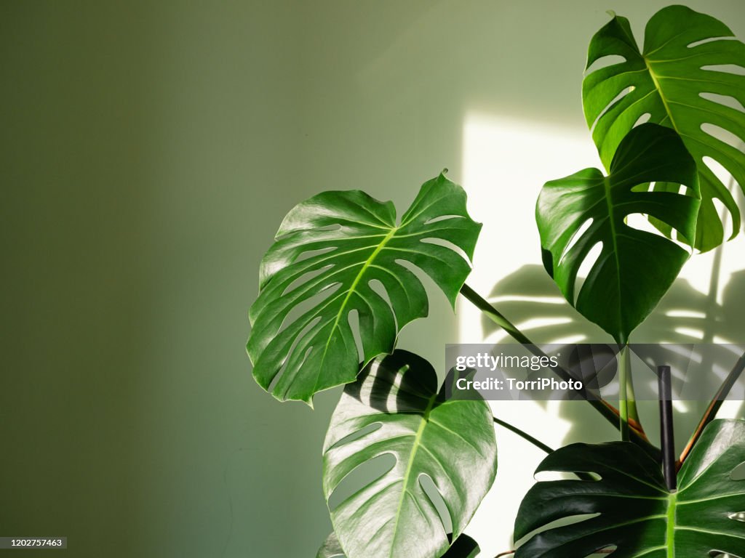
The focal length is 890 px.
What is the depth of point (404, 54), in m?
1.446
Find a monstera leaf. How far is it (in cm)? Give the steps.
Position in the image: (352, 280)
Edges: (254, 367), (462, 190)
Size in pixels = √((462 − 254)² + (367 − 190)²) = 273 px
Actual size ≈ 30.0 cm
Depth = focal length × actual size ÷ size in pixels = 890 × 30.0 ÷ 273 = 97.8 cm
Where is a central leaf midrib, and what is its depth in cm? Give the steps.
Position in the image: (615, 251)
Edges: (607, 176), (625, 341)
Size in pixels = √((625 − 607)² + (341 − 176)²) = 166 px
Actual size ≈ 17.9 cm
Depth = focal length × actual size ÷ size in pixels = 890 × 17.9 ÷ 166 = 96.0 cm
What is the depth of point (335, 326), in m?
0.921
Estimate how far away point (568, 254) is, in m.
0.949
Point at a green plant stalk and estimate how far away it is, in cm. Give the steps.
Position in the image: (557, 370)
Edges: (462, 287), (658, 455)
Size in pixels = √((658 − 462)² + (455 − 287)²) = 258 px
Actual size ≈ 31.9 cm
Depth = focal length × actual size ÷ size in pixels = 890 × 31.9 ÷ 258 = 110.0 cm
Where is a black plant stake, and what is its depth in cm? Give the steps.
Position in the image: (668, 427)
Edges: (663, 366), (671, 490)
Size in pixels = √((671 − 663)² + (490 − 366)²) = 124 px
Actual size ≈ 14.4 cm
Depth = focal length × actual size ÷ size in pixels = 890 × 14.4 ÷ 124 = 103.4 cm
